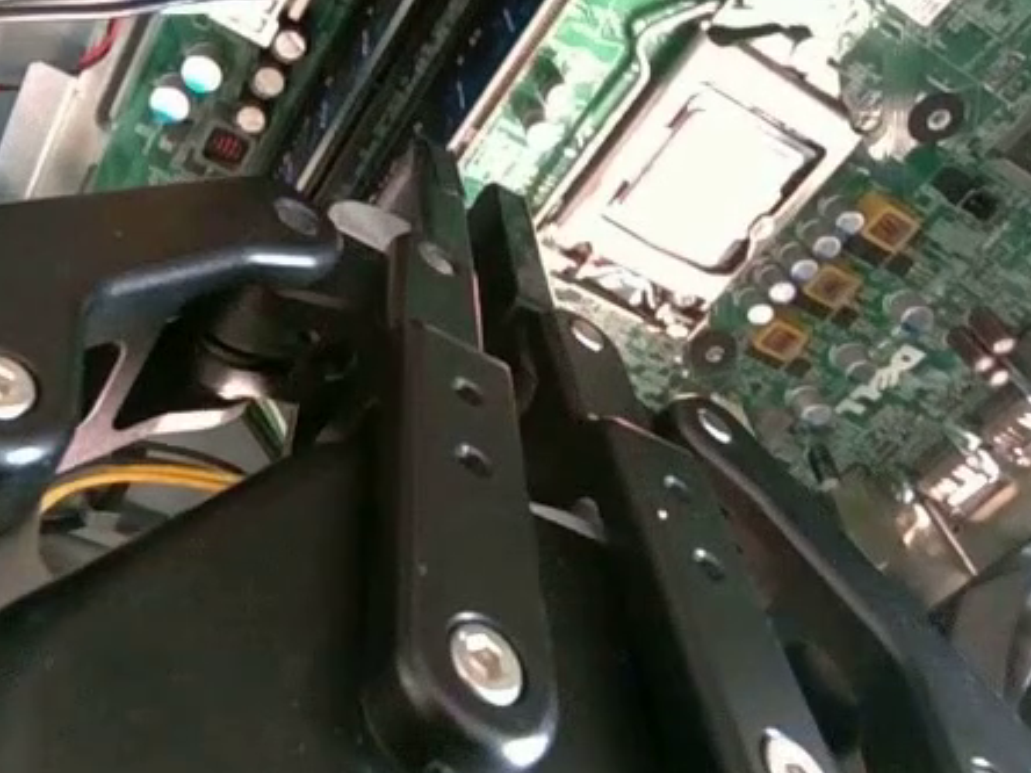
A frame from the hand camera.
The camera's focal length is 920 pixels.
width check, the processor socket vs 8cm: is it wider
no
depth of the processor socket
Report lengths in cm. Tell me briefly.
19.9cm.
